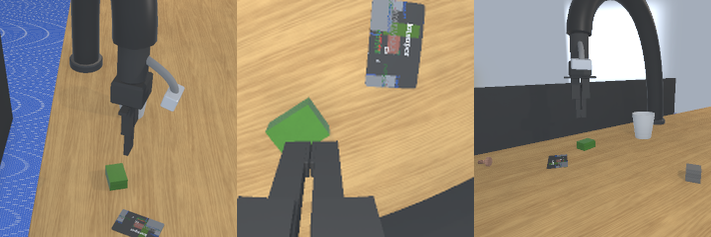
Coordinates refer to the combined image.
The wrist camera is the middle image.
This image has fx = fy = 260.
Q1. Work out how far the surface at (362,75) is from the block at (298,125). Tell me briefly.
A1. Somewhere around 77 millimeters.

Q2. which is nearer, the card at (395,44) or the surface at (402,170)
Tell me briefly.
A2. That's the card at (395,44).

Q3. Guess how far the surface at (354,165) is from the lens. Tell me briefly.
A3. Its depth is about 282 millimeters.

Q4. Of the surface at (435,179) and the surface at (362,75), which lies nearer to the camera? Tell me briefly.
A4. The surface at (362,75) sits closer.

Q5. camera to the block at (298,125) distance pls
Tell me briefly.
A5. Looks like 231 millimeters.

